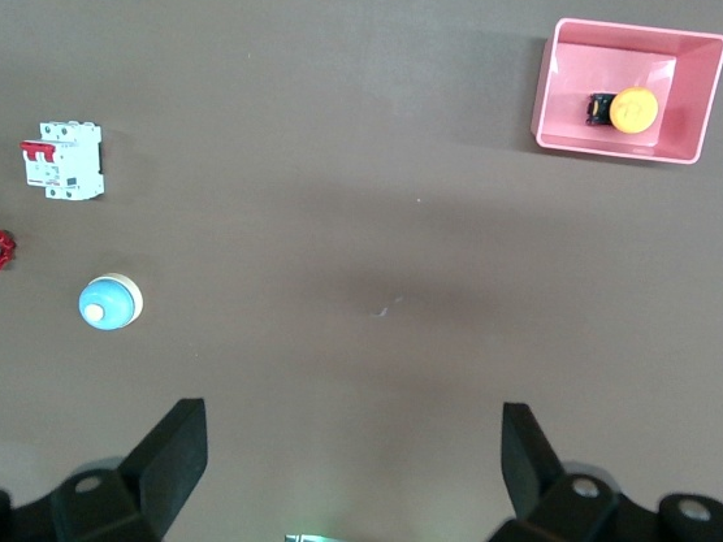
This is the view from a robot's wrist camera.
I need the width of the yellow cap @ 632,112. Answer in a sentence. To fit around the yellow cap @ 632,112, the fingers should spread 1.6 in.
